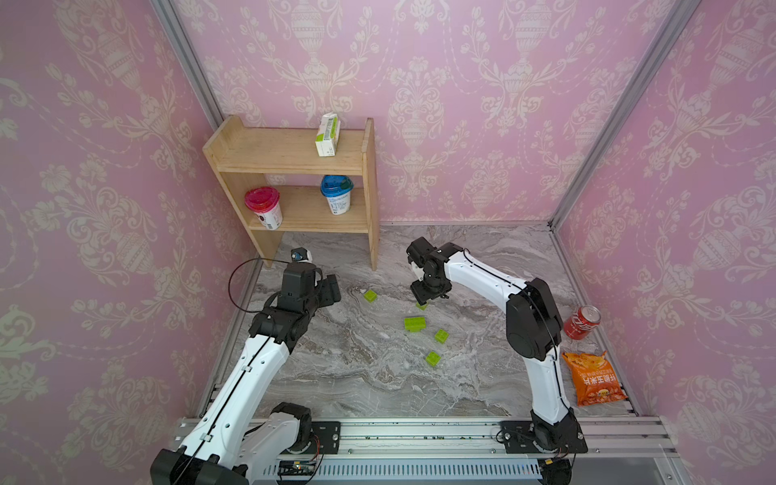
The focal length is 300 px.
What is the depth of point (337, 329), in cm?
94.4
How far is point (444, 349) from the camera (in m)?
0.902
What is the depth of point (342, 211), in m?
0.945
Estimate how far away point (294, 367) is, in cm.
86.9
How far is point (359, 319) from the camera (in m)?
0.963
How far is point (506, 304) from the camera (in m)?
0.540
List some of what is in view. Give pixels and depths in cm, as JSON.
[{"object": "green lego brick", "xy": [441, 336], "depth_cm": 90.5}, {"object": "green lego brick", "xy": [433, 358], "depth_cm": 86.8}, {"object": "green lego brick", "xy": [370, 296], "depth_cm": 99.8}, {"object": "red soda can", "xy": [587, 318], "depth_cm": 84.2}, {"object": "aluminium base rail", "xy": [403, 450], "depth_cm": 74.8}, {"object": "orange snack bag", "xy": [596, 382], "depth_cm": 79.1}]
